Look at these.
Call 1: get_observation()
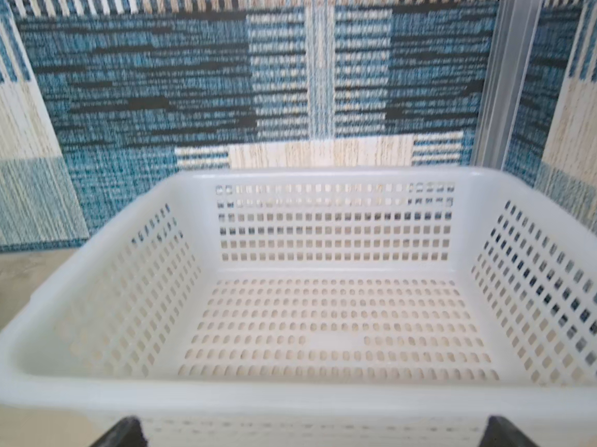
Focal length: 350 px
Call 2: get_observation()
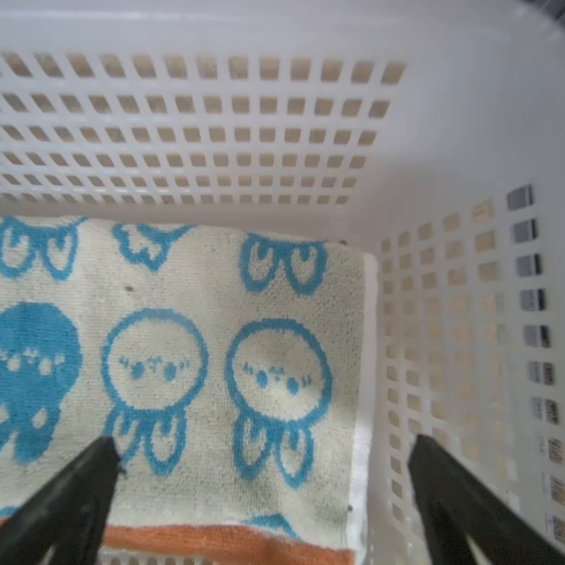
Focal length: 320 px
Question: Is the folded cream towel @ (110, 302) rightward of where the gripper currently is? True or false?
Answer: False

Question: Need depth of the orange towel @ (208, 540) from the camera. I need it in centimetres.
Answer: ~15.2 cm

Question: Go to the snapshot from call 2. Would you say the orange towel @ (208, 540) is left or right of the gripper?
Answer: Left

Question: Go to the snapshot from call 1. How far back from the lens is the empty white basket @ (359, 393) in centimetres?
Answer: ~14.4 cm

